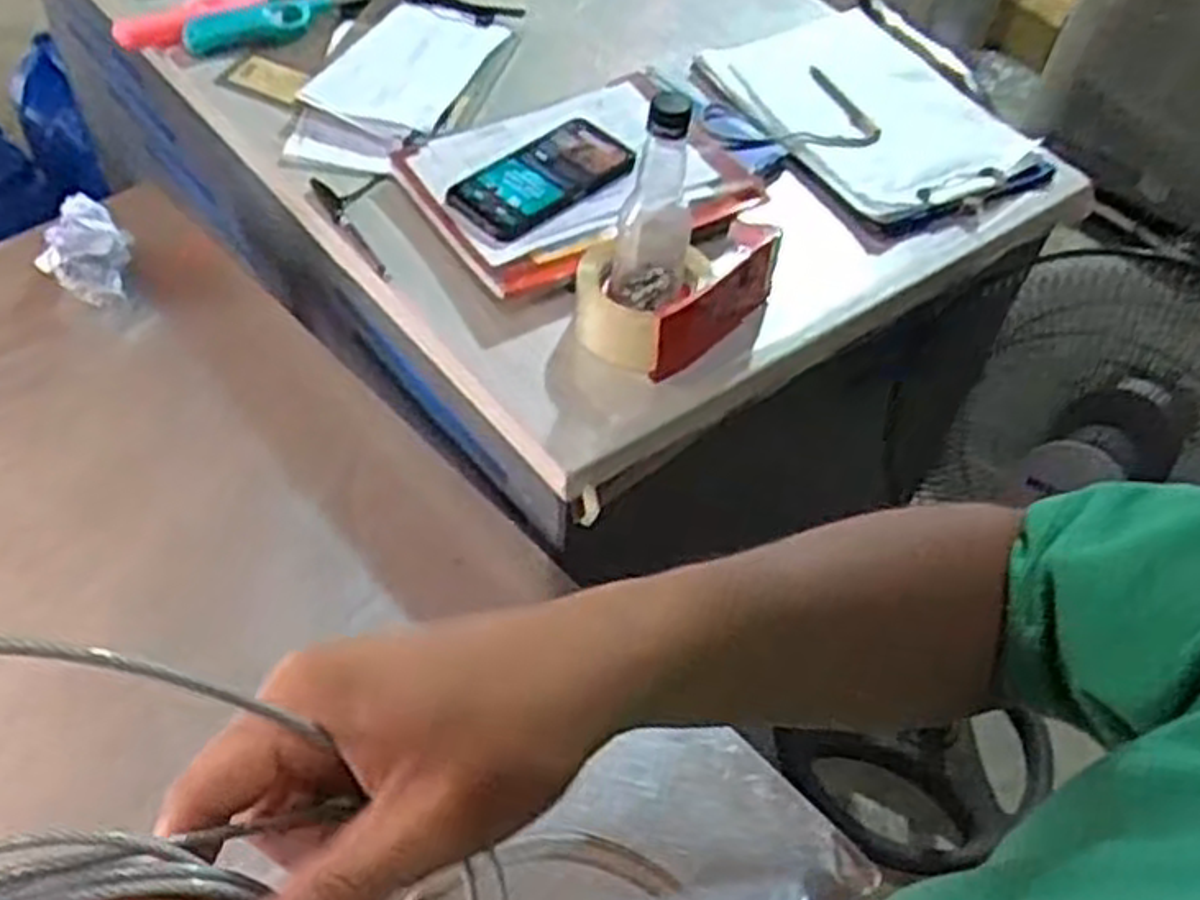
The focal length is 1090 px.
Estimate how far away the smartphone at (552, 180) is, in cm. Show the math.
Edge pixels: (468, 220), (614, 138)
Actual size across the line of sight ≈ 15.0 cm
Size in the image = √((614 - 468)² + (220 - 138)²) = 167 px
Depth = focal length · actual size / size in the image = 1090 · 15.0 / 167 = 97.9 cm
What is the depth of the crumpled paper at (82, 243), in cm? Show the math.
Edge pixels: (43, 234), (125, 286)
Actual size across the line of sight ≈ 9.3 cm
Size in the image = √((125 - 43)² + (286 - 234)²) = 97 px
Depth = focal length · actual size / size in the image = 1090 · 9.3 / 97 = 104.5 cm
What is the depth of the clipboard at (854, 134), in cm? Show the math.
Edge pixels: (694, 64), (1056, 169)
Actual size across the line of sight ≈ 37.7 cm
Size in the image = √((1056 - 694)² + (169 - 64)²) = 377 px
Depth = focal length · actual size / size in the image = 1090 · 37.7 / 377 = 109.0 cm
